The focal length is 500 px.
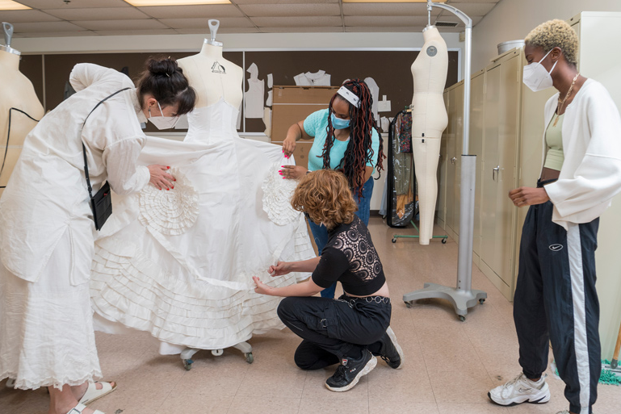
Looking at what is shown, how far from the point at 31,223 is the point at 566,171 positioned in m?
1.84

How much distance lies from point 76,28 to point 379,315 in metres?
5.91

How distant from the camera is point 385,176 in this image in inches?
262

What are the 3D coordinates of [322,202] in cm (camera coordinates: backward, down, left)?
(-207, -2, -5)

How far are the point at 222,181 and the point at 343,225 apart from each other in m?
0.70

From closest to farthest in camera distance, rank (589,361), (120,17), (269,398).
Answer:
(589,361) < (269,398) < (120,17)

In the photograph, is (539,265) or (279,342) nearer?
(539,265)

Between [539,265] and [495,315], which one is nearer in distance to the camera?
[539,265]

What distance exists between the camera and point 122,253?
87.0 inches

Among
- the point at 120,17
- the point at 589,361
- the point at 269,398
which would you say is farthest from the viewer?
the point at 120,17

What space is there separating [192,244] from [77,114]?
88 cm

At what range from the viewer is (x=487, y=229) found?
12.7 ft

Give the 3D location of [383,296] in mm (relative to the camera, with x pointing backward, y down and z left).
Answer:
(-2211, 392, -318)

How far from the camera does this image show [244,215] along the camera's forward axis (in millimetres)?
2585

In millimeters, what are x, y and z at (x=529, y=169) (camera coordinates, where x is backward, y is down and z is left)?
(-3022, -222, -1307)

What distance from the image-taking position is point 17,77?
95.4 inches

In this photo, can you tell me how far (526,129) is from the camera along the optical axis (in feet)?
10.1

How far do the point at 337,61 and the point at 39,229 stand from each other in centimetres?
530

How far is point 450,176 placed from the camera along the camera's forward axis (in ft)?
17.8

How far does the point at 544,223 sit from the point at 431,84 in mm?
1495

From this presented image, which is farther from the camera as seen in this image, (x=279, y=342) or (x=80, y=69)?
(x=279, y=342)

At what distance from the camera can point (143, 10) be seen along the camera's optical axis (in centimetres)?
547

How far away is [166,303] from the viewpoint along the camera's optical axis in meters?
2.28
